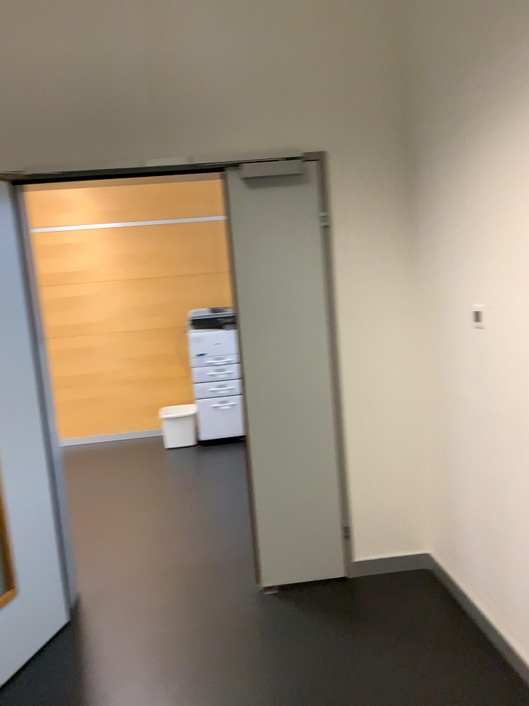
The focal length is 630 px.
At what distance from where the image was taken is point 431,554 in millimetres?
2942

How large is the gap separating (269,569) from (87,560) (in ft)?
3.70

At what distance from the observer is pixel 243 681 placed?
236cm

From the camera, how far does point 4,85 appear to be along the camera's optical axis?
8.73 ft

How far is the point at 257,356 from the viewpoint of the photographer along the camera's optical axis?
293 cm

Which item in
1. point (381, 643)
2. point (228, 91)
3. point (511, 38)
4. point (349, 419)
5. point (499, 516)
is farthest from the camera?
point (349, 419)

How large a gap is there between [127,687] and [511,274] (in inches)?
79.9

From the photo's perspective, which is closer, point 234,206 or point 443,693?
point 443,693

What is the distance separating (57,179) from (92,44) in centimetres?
60

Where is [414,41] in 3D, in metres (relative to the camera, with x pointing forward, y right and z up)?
(2.56, 0.61, 1.27)

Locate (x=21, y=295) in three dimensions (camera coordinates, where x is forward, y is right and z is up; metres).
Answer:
(2.79, -1.08, 0.26)

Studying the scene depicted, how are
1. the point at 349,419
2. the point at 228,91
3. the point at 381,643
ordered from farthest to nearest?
the point at 349,419 > the point at 228,91 > the point at 381,643

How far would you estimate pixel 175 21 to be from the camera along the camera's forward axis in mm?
2717

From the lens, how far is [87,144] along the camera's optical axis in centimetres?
273

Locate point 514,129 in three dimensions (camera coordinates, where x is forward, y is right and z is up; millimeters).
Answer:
(1838, 730, 652)

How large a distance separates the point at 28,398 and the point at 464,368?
1879 mm

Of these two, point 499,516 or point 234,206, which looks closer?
point 499,516

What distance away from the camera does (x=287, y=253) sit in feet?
9.48

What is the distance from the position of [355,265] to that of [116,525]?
2.29m

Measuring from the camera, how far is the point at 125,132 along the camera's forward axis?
2.75 metres

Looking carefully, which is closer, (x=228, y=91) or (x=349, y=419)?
(x=228, y=91)

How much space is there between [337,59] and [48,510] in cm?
245

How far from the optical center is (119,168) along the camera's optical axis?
108 inches
